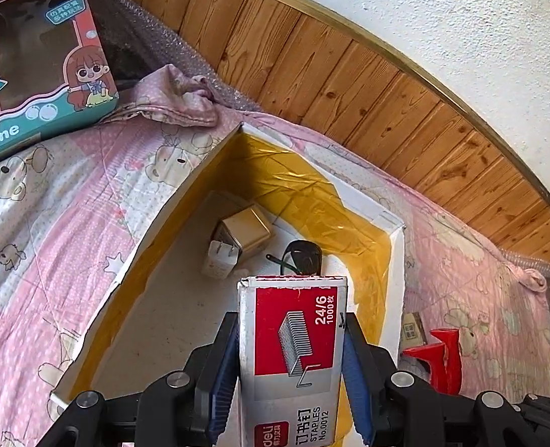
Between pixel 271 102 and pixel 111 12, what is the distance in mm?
347

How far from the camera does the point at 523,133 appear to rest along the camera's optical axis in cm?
44.4

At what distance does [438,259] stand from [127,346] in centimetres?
54.7

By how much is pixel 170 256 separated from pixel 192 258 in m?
0.025

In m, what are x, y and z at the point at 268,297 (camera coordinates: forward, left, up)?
(0.097, 0.002, -0.024)

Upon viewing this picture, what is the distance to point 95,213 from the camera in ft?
1.050

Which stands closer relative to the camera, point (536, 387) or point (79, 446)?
point (79, 446)

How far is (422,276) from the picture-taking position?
491 mm

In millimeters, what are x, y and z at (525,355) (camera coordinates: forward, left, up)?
(509, -600, -309)

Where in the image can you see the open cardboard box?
(169, 221)

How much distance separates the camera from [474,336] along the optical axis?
1.527ft

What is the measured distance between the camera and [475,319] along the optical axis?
19.52 inches

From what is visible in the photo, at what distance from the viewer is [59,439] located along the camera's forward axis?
0.157 ft

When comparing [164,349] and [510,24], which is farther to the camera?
[510,24]

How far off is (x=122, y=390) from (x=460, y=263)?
2.103ft

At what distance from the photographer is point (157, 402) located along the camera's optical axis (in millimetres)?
66

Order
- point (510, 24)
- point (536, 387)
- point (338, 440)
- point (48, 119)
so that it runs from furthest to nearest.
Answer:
1. point (536, 387)
2. point (510, 24)
3. point (48, 119)
4. point (338, 440)

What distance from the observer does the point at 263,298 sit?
97mm
